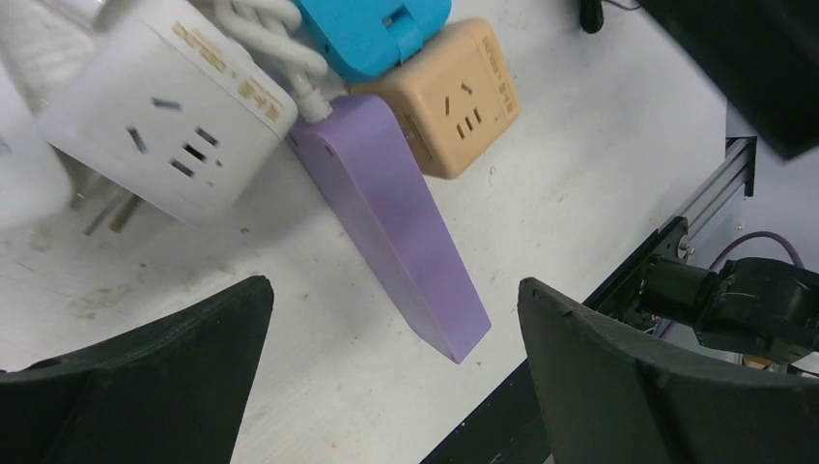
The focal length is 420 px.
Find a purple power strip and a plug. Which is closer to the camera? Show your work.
Purple power strip: pixel (351, 149), depth ≈ 16.8 cm
Plug: pixel (450, 96), depth ≈ 18.8 cm
Comparison: 16.8 < 18.8
Answer: purple power strip
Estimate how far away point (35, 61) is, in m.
0.15
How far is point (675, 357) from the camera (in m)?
0.08
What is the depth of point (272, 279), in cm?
21.8
